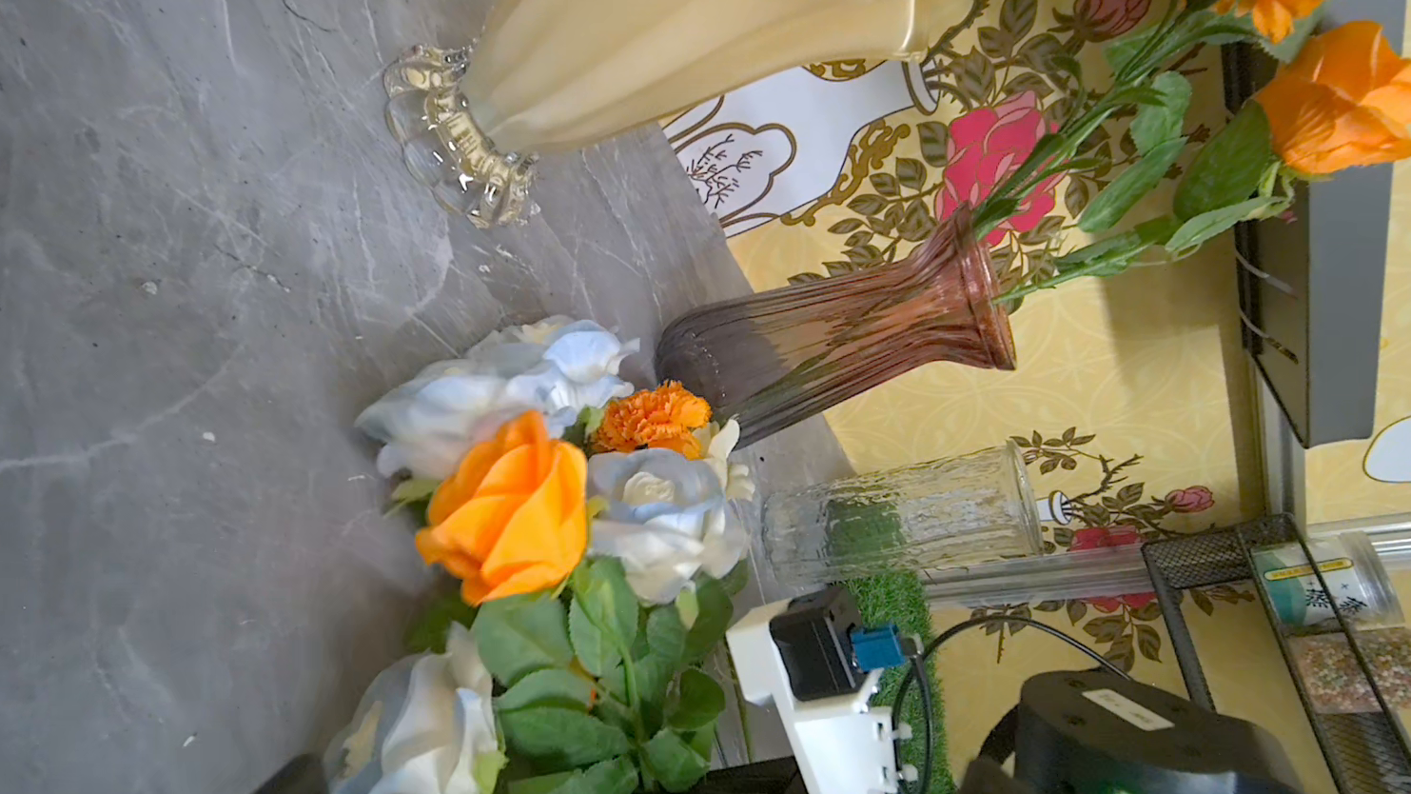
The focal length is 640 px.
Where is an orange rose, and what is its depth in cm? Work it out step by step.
Position in the image: (509, 514)
Edges: (461, 578), (576, 447)
Apparent size = √((576 - 461)² + (578 - 447)²) = 174 px
Actual size ≈ 6.0 cm
Distance from the camera = focal length × actual size / apparent size = 640 × 6.0 / 174 = 22.1 cm
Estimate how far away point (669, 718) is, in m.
0.282
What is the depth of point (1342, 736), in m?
0.566
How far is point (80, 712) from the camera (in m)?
0.178
